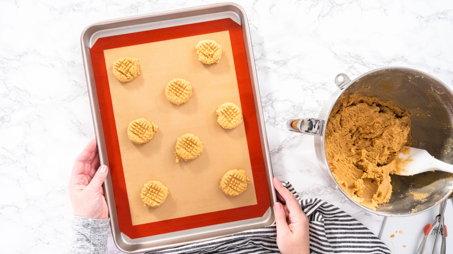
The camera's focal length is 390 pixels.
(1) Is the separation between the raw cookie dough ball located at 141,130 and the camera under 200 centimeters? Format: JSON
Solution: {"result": true}
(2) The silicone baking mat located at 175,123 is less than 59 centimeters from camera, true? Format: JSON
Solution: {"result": false}
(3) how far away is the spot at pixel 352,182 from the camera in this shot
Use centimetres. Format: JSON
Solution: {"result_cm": 71.8}
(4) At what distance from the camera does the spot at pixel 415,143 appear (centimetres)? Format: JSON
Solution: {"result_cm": 74.2}
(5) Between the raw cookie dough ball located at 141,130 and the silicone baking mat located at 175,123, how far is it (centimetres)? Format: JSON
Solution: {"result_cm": 7.2}
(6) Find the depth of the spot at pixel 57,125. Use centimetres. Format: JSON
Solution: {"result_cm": 84.2}
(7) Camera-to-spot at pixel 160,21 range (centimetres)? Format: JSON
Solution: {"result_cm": 80.0}
